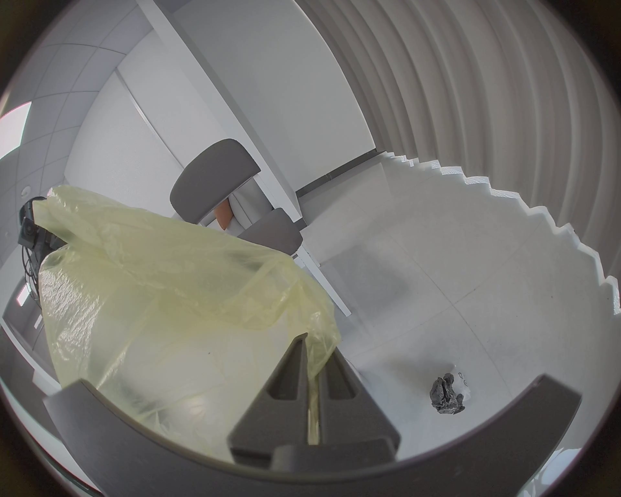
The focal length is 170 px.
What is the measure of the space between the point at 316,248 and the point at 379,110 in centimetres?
147.1

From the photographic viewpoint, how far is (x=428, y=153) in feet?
3.456

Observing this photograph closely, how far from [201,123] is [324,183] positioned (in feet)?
5.004

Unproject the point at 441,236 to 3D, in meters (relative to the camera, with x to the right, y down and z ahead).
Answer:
(0.632, -0.062, 0.682)

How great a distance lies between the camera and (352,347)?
0.568 m

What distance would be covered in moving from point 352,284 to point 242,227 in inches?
36.09

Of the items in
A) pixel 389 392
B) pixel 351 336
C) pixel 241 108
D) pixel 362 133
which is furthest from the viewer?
pixel 362 133

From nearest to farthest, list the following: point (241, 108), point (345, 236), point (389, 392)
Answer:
point (389, 392) → point (345, 236) → point (241, 108)

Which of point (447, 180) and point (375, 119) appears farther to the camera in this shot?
point (375, 119)

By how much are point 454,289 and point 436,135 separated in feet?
3.379

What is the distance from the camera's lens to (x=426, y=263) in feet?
2.108

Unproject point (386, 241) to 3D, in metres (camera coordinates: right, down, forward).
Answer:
(0.408, -0.042, 0.846)

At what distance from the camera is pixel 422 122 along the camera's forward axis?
90.5 centimetres

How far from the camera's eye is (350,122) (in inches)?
60.89

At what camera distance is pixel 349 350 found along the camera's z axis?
1.849ft

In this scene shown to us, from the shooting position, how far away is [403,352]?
0.466 m

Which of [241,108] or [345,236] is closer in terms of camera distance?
[345,236]

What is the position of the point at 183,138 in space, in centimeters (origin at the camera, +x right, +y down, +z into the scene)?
(-136.8, -119.3, 132.7)

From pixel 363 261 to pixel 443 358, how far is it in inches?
21.93

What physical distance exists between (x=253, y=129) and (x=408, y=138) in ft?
4.835

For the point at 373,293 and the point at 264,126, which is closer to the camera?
the point at 373,293

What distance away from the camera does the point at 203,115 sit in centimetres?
124.0

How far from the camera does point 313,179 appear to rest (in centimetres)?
186.8
